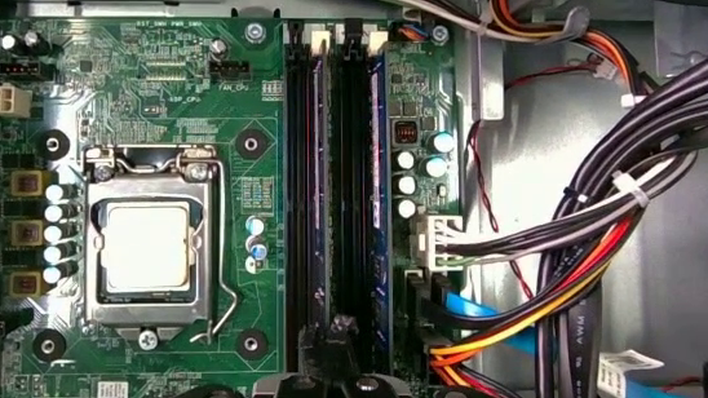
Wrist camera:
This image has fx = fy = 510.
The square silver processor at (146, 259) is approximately 3.1 centimeters in width.
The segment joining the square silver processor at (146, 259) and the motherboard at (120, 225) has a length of 1.6 centimeters.
